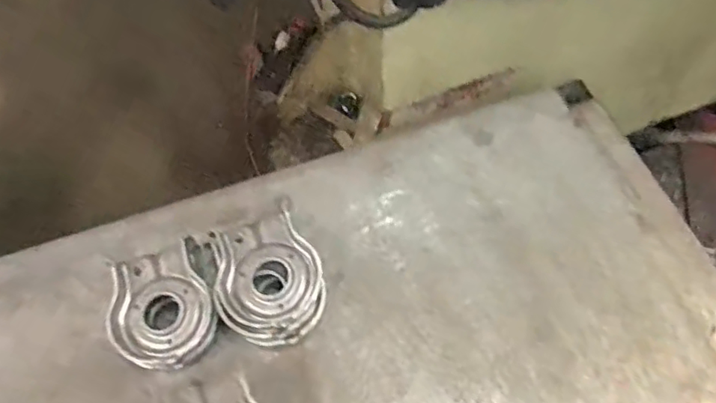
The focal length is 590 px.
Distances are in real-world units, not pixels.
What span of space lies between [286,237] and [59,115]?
1.651 metres

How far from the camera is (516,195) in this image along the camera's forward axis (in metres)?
0.689

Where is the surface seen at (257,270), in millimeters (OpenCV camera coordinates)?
(-104, 70, 606)

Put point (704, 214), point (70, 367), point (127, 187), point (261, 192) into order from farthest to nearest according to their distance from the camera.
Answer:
point (127, 187) → point (704, 214) → point (261, 192) → point (70, 367)

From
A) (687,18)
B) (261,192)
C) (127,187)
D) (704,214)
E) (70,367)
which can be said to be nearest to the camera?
(70,367)

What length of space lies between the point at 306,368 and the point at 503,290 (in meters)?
0.227

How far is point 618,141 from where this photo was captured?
721 mm

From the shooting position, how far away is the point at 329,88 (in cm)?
143.5

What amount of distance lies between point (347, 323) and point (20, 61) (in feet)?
6.054

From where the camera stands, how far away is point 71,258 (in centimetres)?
67.5

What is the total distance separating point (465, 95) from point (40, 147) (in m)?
1.648

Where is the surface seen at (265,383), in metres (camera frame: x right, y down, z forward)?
(-0.093, 0.182, 0.592)

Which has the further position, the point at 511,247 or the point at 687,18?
the point at 687,18

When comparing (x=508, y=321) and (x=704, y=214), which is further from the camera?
(x=704, y=214)

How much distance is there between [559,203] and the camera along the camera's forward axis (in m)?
0.681

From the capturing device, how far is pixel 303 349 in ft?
2.012

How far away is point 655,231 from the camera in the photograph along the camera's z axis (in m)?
0.662

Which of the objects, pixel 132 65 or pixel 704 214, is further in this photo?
pixel 132 65

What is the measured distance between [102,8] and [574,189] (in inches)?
70.97

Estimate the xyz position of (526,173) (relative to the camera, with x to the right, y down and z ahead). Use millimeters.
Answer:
(200, -33, 700)

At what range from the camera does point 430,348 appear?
2.014ft

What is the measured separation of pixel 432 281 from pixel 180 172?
4.713ft

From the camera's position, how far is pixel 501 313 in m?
0.629
